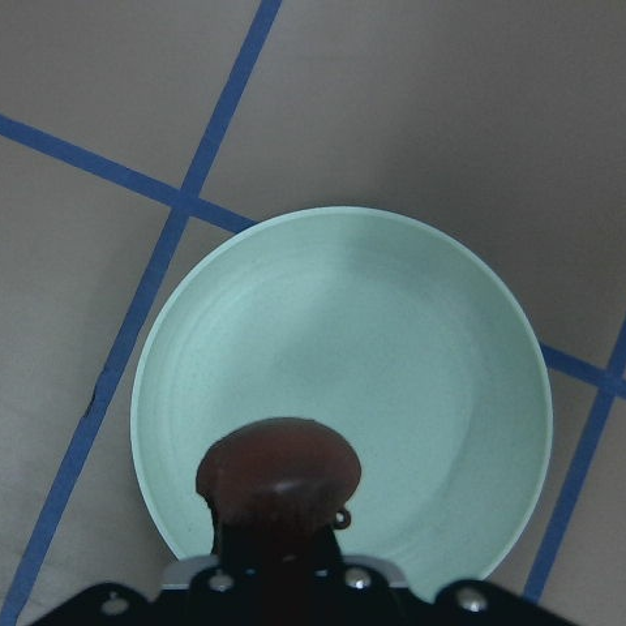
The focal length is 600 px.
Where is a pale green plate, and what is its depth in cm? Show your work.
Pixel: (348, 318)
Edges: (139, 360), (550, 428)
Size in pixels = √((550 - 139)² + (428 - 360)²) = 417 px
Physical size ≈ 19.6 cm
Distance from the camera = focal length × physical size / size in pixels = 600 × 19.6 / 417 = 28.2 cm
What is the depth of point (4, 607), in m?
0.292
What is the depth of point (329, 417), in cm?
30.2
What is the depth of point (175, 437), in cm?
29.3
